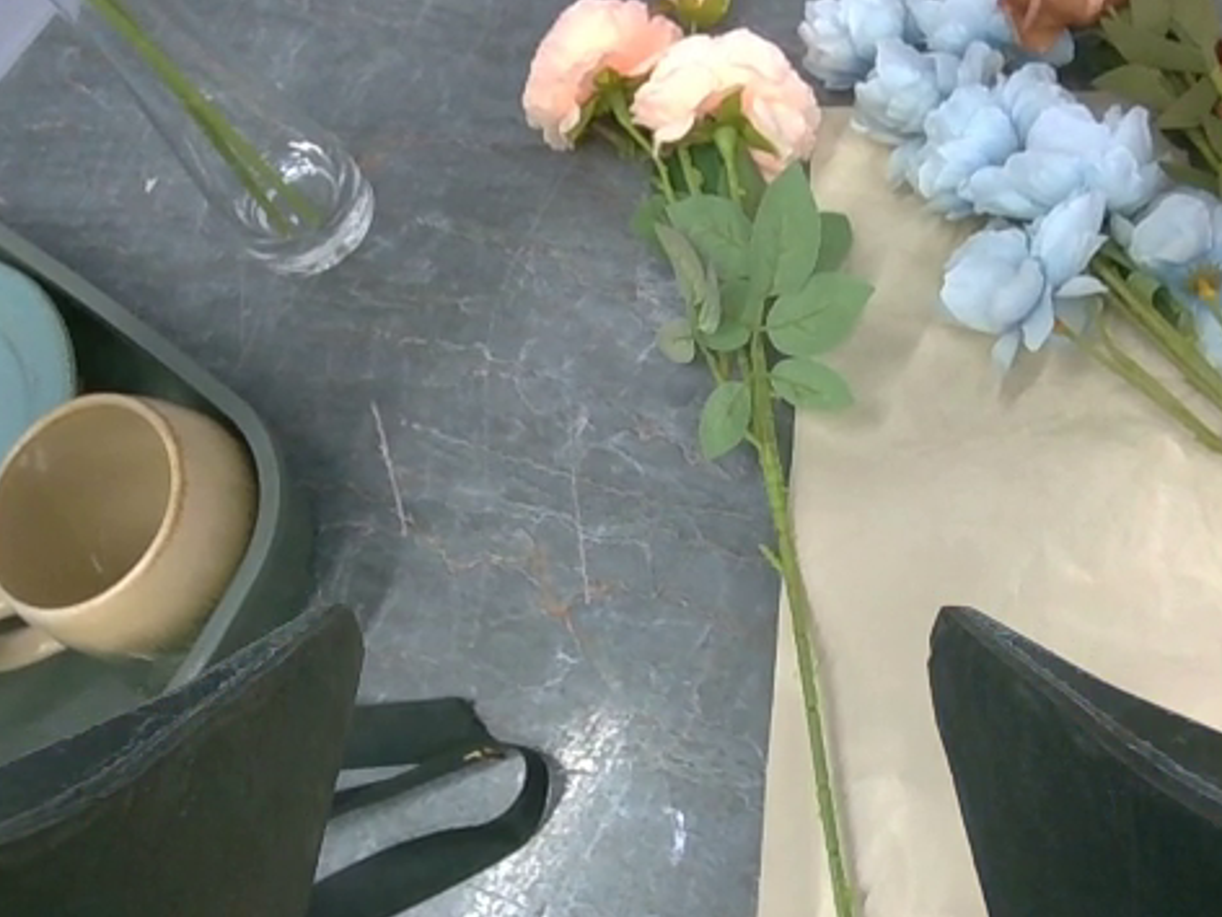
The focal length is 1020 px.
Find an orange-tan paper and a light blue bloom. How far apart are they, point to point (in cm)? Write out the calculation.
Orange-tan paper: pixel (1049, 506), depth ≈ 38.0 cm
Light blue bloom: pixel (1013, 281), depth ≈ 36.1 cm
Difference in the image plane ≈ 8.3 cm
Depth difference = 38.0 − 36.1 = 1.9 cm
Total distance = √(difference in the image plane² + depth difference²) = √(8.3² + 1.9²) = 8.5 cm
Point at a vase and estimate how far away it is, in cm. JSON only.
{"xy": [293, 195], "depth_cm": 45.9}
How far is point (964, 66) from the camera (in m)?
0.400
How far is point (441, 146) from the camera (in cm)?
50.4
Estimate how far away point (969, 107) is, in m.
0.384
